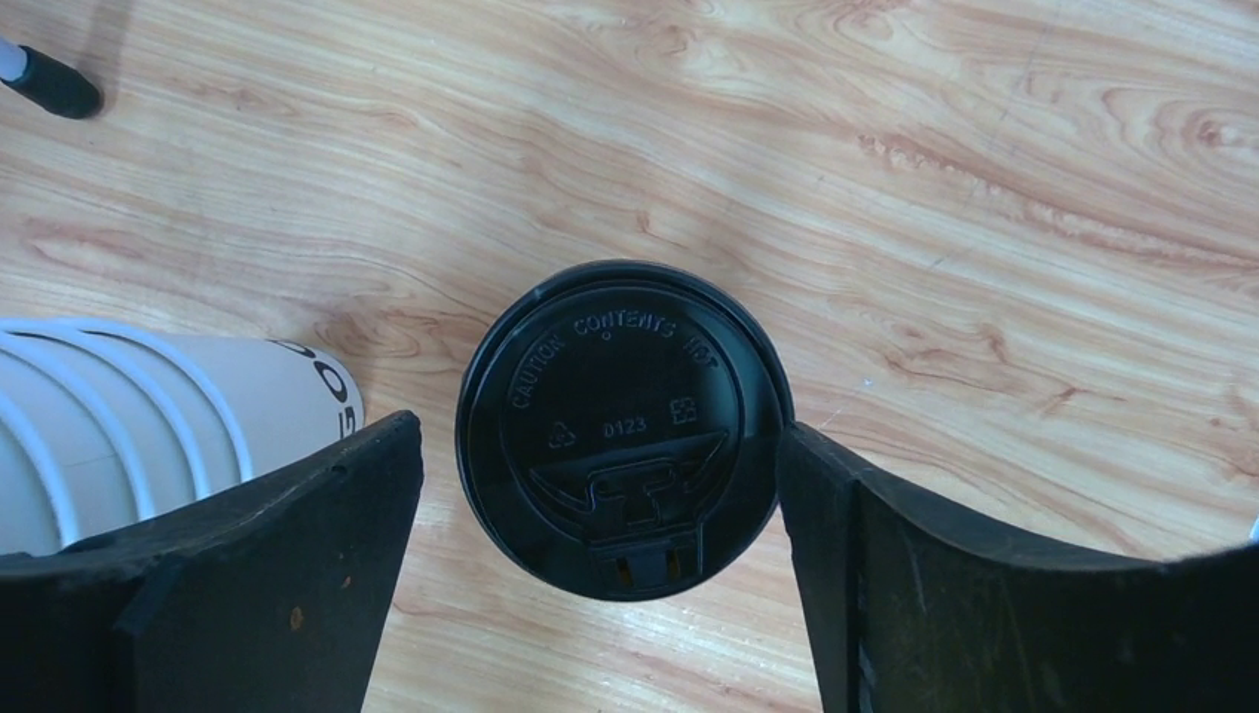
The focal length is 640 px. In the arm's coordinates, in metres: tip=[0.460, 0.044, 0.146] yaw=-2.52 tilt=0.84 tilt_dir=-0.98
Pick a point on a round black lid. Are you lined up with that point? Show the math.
Round black lid: at (624, 428)
Where the gripper would land if lowered vertically: (597, 430)
Offset right in the image: about 0.006 m
Offset up in the image: about 0.001 m
Image right, in the arm's axes = (cos(yaw), sin(yaw)) = (cos(-2.52), sin(-2.52)) = (-0.813, -0.582)
Image up, in the arm's axes = (-sin(yaw), cos(yaw)) = (0.582, -0.813)
Move = offset right * image right + offset up * image up = 0.006 * (-0.813, -0.582) + 0.001 * (0.582, -0.813) = (-0.004, -0.004) m
Target = tip + move = (0.460, 0.044) + (-0.004, -0.004) = (0.456, 0.040) m
Length of the move = sqrt((-0.004)^2 + (-0.004)^2) = 0.006 m
Lined up (within 0.02 m)? 0.006 < 0.02, so yes
